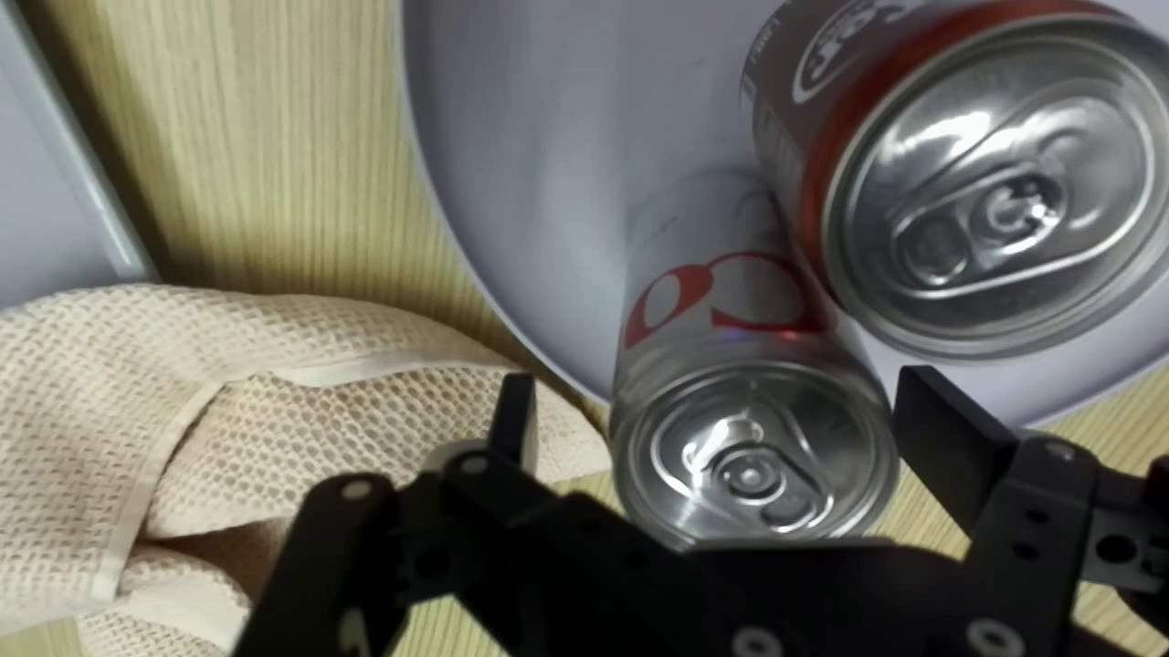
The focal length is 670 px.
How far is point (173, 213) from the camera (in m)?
0.228
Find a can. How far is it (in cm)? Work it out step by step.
Position in the image: (753, 445)
Opposite edges: (616, 371), (843, 346)
Apparent span = sqrt((843 - 616)^2 + (371 - 346)^2) = 228 px
Actual span ≈ 4.6 cm
Depth = focal length * actual span / apparent span = 670 * 4.6 / 228 = 13.5 cm
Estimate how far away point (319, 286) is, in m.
0.238
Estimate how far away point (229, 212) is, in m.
0.226
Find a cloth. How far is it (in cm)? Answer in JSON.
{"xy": [196, 400], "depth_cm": 25.4}
